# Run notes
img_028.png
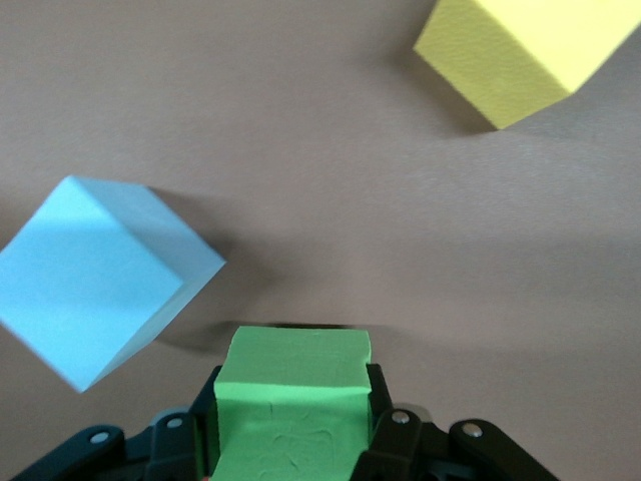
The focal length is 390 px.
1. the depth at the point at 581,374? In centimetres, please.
20.6 cm.
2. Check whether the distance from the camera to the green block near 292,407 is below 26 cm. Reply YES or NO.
YES.
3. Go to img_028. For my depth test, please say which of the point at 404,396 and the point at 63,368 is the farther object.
The point at 404,396.
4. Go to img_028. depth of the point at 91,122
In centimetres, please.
20.0 cm.
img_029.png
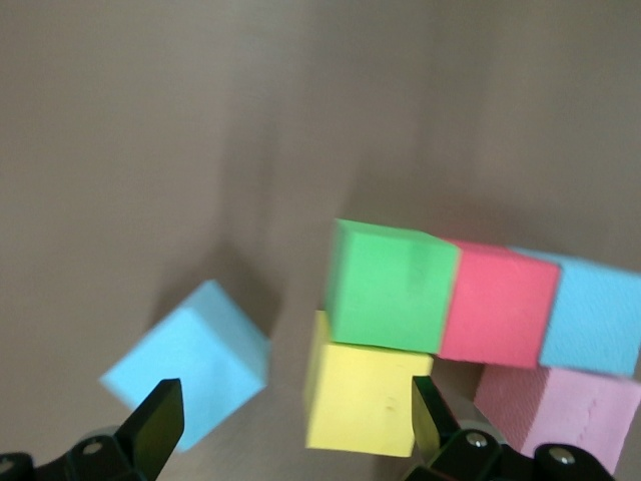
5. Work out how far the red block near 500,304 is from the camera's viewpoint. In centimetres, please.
21.4 cm.
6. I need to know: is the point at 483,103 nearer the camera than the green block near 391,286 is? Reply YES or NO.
NO.
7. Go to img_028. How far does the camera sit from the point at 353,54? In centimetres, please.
19.4 cm.
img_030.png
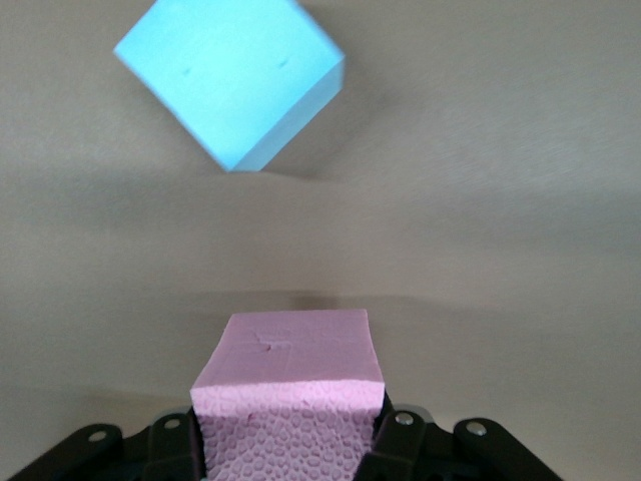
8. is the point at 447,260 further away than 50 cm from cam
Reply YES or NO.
NO.
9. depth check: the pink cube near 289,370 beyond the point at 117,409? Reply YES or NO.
NO.
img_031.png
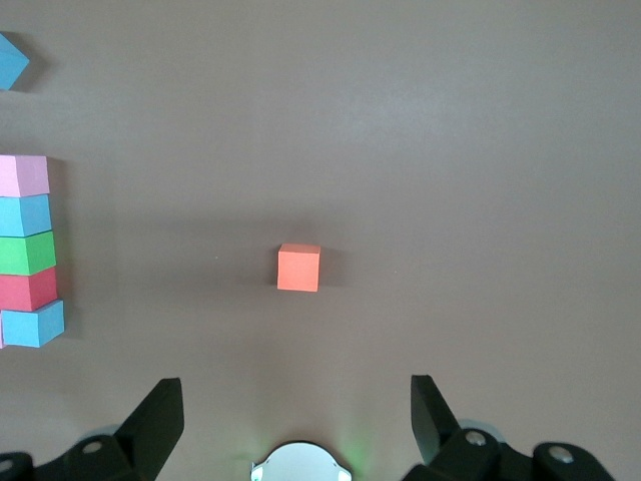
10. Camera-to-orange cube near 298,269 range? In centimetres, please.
58.8 cm.
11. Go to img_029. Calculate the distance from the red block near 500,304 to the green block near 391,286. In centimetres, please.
6.3 cm.
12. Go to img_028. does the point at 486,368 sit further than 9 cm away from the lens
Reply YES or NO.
YES.
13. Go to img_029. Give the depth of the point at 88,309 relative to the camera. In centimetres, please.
25.5 cm.
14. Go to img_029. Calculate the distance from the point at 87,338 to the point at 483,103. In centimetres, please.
30.8 cm.
